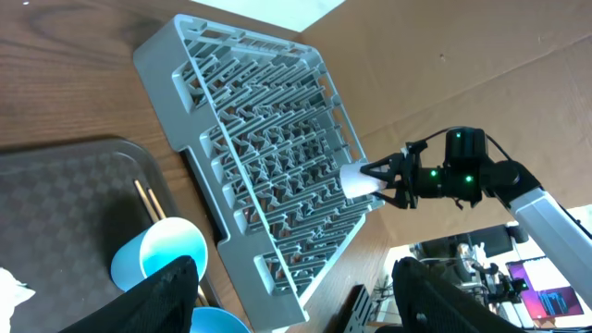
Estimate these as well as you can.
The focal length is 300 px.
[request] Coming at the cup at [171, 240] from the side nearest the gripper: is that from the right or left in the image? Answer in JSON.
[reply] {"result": "right"}
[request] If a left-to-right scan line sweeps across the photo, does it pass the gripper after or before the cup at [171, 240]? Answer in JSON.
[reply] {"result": "after"}
